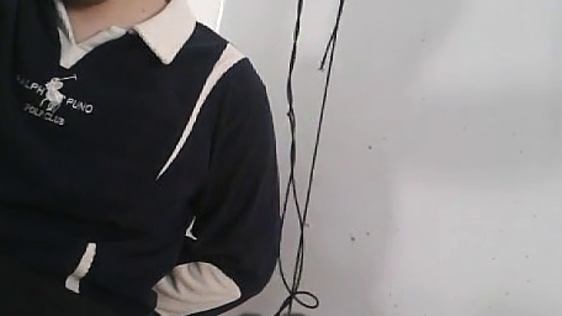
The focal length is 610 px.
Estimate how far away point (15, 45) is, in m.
0.655
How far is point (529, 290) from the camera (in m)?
0.744
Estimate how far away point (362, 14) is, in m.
0.978
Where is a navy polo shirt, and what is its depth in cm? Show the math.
Location: (106, 159)
Edges: (18, 260), (132, 28)
Span in pixels = sqrt((132 - 18)^2 + (260 - 28)^2) = 258 px
Physical span: about 28.2 cm
Distance from the camera = focal length * physical span / span in pixels = 610 * 28.2 / 258 = 66.7 cm
